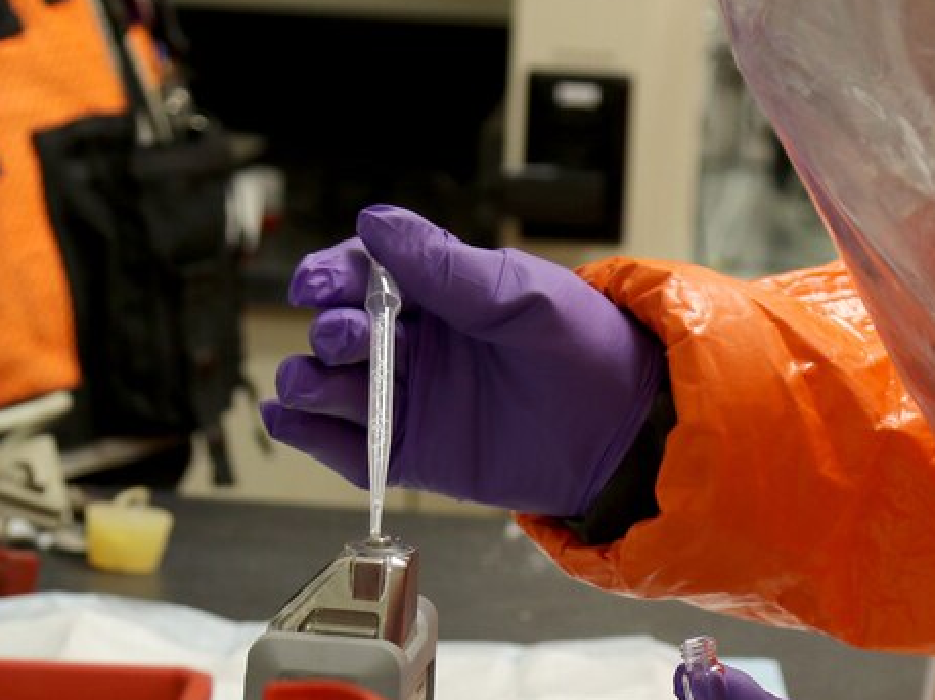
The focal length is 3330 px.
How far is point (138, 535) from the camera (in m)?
1.862
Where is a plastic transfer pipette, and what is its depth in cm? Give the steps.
Position in the image: (379, 387)
Edges: (377, 537), (381, 267)
Size in the image = √((381 - 377)² + (537 - 267)²) = 270 px
Real size ≈ 10.2 cm
Distance from the camera = focal length × real size / size in the image = 3330 × 10.2 / 270 = 125.8 cm
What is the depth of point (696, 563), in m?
1.453
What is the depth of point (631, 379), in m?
1.445
